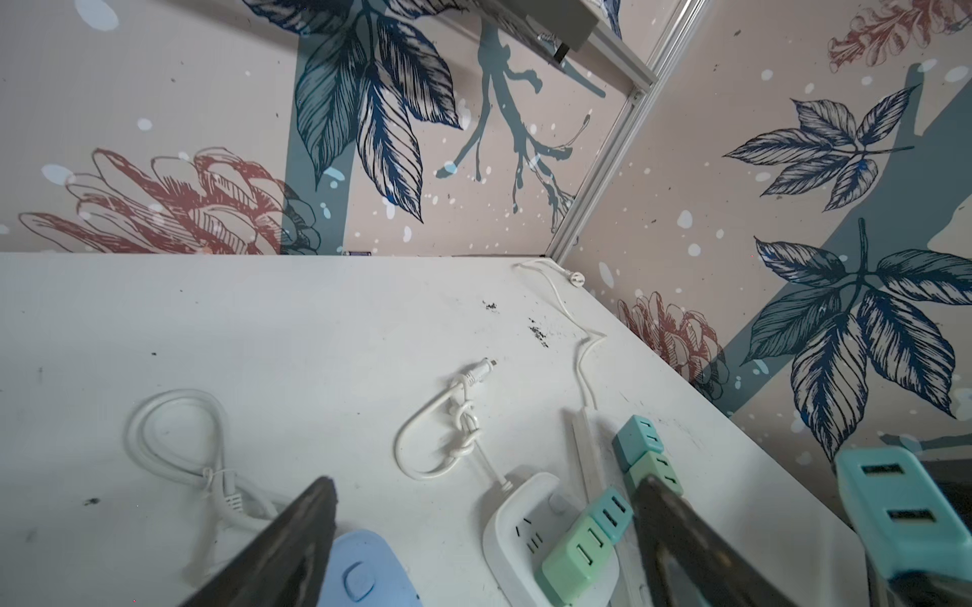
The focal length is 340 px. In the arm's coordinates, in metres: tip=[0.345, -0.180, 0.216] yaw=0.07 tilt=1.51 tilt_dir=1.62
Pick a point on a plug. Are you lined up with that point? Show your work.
Plug: pixel (636, 439)
Going straight down, the gripper lands: below the picture
Offset right in the picture ≈ 0.237 m
Offset up in the picture ≈ 0.187 m
Picture right, in the arm's axes = (cos(yaw), sin(yaw)) = (cos(0.07), sin(0.07)) = (0.998, 0.070)
Picture up, in the arm's axes = (-sin(yaw), cos(yaw)) = (-0.070, 0.998)
Move = offset right × picture right + offset up × picture up = 0.237 × (0.998, 0.070) + 0.187 × (-0.070, 0.998) = (0.223, 0.203) m
New position = tip + move = (0.345, -0.180) + (0.223, 0.203) = (0.568, 0.023) m
Distance to move = √(0.223² + 0.203²) = 0.302 m
Lined up (within 0.02 m)? 0.302 ≥ 0.02, so no
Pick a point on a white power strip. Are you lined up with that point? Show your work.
White power strip: pixel (534, 517)
Going straight down, the gripper lands: below the picture
Offset right in the picture ≈ 0.122 m
Offset up in the picture ≈ 0.107 m
Picture right, in the arm's axes = (cos(yaw), sin(yaw)) = (cos(0.07), sin(0.07)) = (0.998, 0.070)
Picture up, in the arm's axes = (-sin(yaw), cos(yaw)) = (-0.070, 0.998)
Move = offset right × picture right + offset up × picture up = 0.122 × (0.998, 0.070) + 0.107 × (-0.070, 0.998) = (0.114, 0.115) m
New position = tip + move = (0.345, -0.180) + (0.114, 0.115) = (0.459, -0.065) m
Distance to move = √(0.114² + 0.115²) = 0.162 m
Lined up (within 0.02 m)? 0.162 ≥ 0.02, so no
